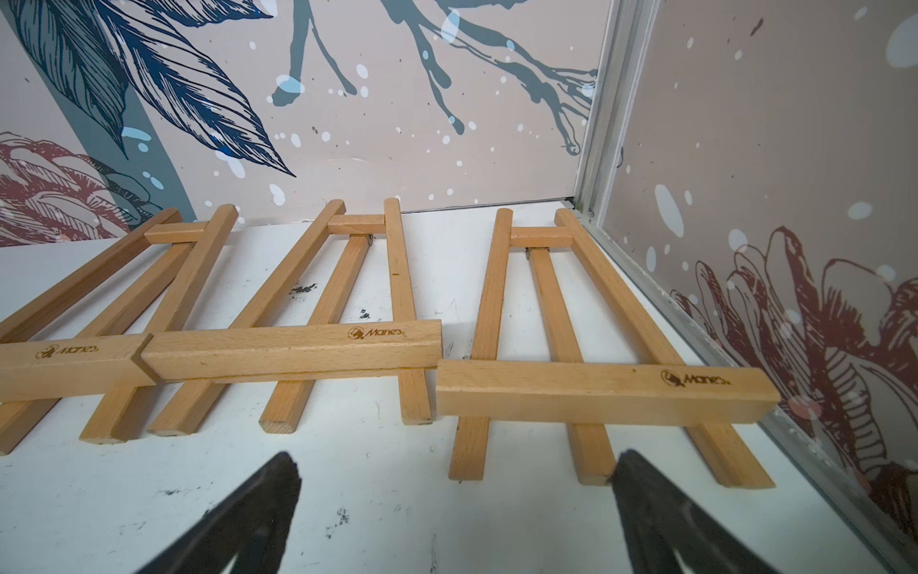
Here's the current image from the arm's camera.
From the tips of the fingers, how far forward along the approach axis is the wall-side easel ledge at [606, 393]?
7.2 cm

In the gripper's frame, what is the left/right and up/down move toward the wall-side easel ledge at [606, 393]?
8.2 cm to the right, 4.2 cm down

